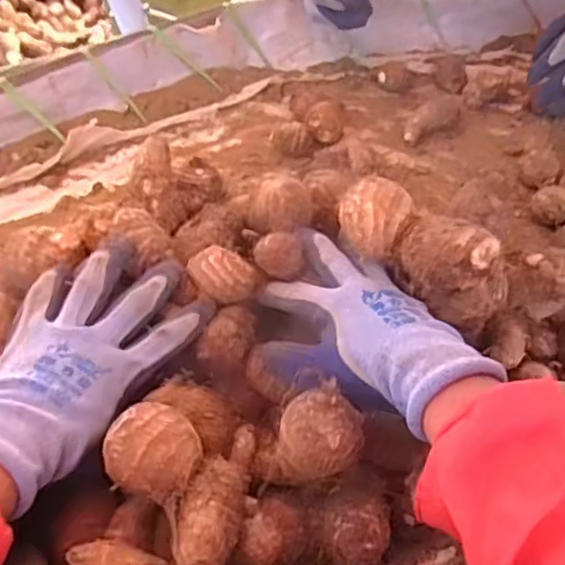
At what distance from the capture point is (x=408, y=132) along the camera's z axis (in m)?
0.726

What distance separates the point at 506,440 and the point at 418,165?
45.8cm

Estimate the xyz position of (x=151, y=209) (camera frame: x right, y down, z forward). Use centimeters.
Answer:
(-9.7, -5.3, 50.8)

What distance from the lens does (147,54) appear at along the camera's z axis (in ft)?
2.477

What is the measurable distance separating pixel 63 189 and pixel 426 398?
487 mm

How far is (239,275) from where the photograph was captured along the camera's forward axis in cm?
47.1

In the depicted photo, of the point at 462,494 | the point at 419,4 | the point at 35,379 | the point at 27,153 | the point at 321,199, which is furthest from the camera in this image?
the point at 419,4

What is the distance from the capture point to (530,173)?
667 mm

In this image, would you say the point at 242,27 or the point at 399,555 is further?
the point at 242,27

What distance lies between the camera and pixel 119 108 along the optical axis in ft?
2.514

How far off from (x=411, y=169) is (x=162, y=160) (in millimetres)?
297

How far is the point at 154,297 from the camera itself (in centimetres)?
44.3

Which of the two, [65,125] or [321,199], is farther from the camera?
[65,125]

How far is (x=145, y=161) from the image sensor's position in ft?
1.689

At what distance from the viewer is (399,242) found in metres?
0.431

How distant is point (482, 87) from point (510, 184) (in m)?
0.147

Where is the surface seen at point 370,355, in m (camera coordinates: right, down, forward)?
(0.052, 0.044, 0.383)

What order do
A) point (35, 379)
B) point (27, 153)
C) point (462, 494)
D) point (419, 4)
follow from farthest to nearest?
point (419, 4) → point (27, 153) → point (35, 379) → point (462, 494)

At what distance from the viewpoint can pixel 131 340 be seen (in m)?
0.430

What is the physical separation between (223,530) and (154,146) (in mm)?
302

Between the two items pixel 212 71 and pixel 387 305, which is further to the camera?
pixel 212 71

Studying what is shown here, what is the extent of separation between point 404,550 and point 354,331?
0.153 m

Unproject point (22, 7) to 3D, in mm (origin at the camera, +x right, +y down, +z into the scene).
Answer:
(-747, -787, 2044)
